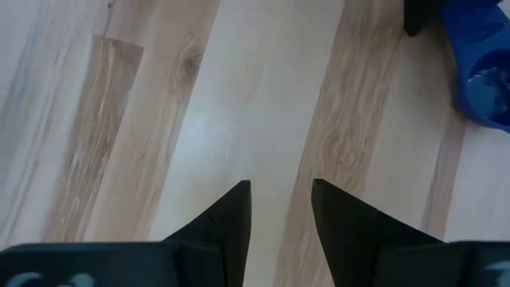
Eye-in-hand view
Straight-line range from the fingertips to the dark blue measuring cup near (475,20): 17 cm.
